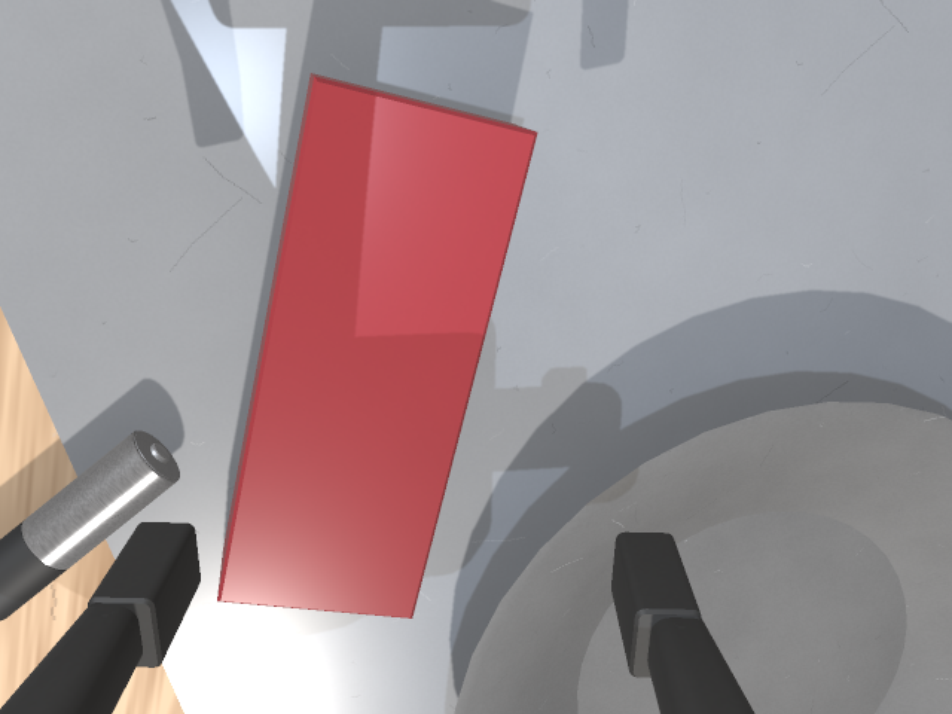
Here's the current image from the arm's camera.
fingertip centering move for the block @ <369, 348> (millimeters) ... left 11, up 17
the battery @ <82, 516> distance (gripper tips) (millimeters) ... 86
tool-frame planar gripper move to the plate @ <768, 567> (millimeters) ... right 90, down 62
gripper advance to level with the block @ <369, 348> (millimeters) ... 48
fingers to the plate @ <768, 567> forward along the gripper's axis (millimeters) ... 85
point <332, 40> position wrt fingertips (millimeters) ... left 18, up 74, forward 72
